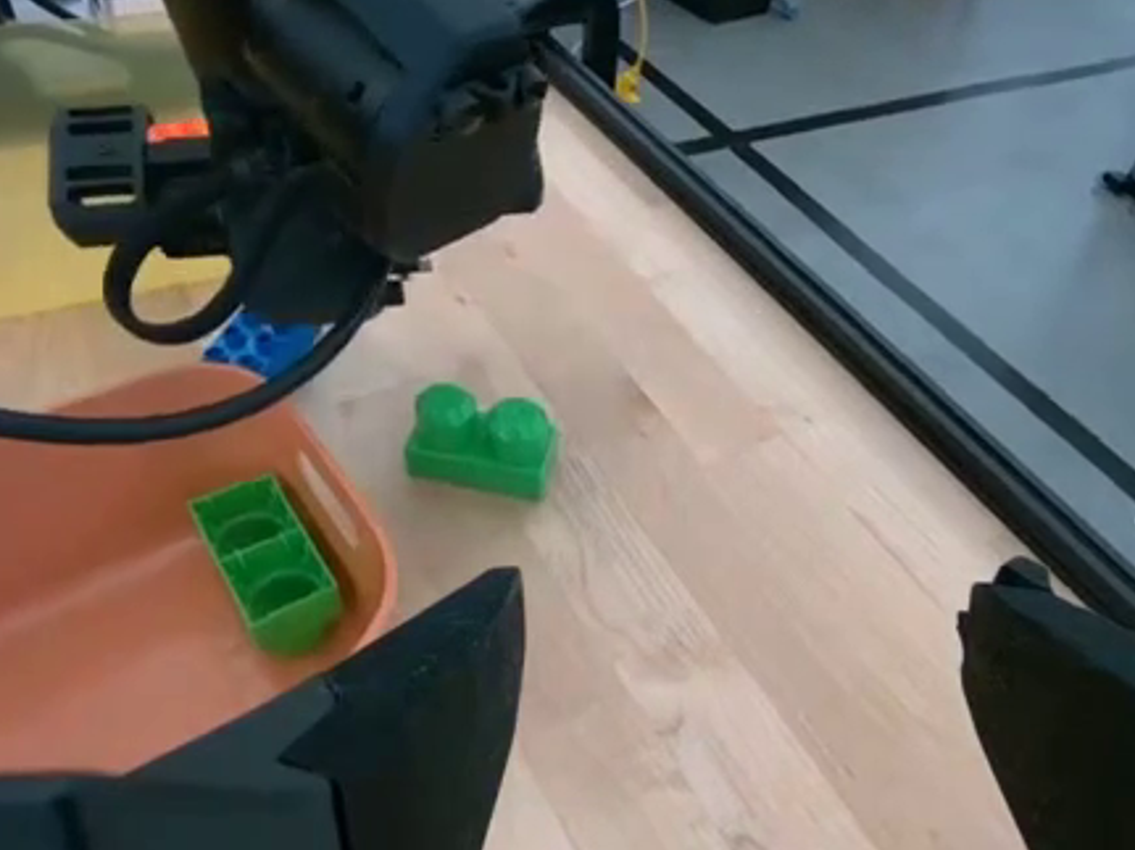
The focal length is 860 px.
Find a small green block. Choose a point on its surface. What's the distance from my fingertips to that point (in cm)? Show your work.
Where the fingertips would meet: pixel (735, 598), depth: about 10.9 cm
Small green block: pixel (477, 443), depth: about 38.0 cm
Ahead = object depth - fingertip depth = 38.0 - 10.9 = 27.1 cm
Right of the fingertips: about -8.8 cm
Down from the fingertips: about -2.3 cm
Total distance = sqrt(ahead^2 + right^2 + down^2) = sqrt(27.1^2 + (-8.8)^2 + (-2.3)^2) = 28.6 cm
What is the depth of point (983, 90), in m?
2.767
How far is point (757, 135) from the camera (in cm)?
236.8
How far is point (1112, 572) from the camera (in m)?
0.376
